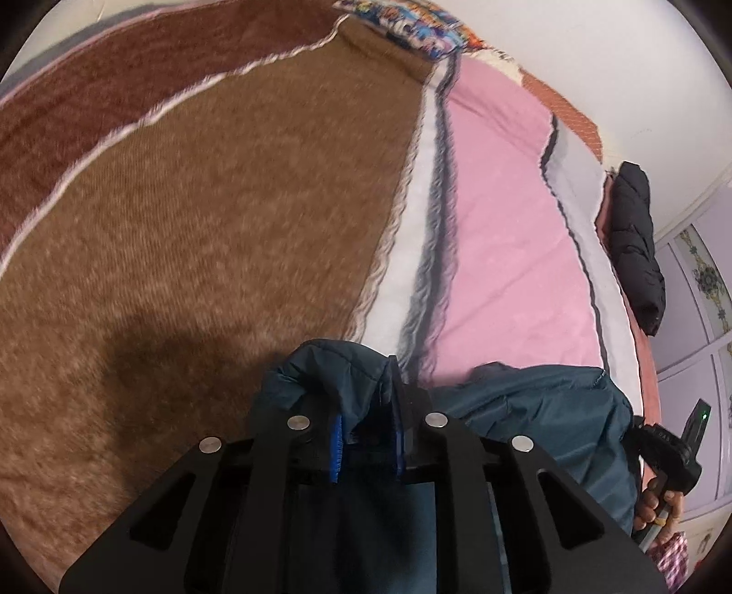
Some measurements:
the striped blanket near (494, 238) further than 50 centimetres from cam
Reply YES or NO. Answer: NO
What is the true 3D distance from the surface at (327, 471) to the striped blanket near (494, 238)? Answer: approx. 31.3 centimetres
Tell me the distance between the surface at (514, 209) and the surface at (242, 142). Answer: approx. 38.0 centimetres
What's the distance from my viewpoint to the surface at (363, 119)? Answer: approx. 31.5 centimetres
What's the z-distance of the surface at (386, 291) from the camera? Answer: approx. 20.4 centimetres
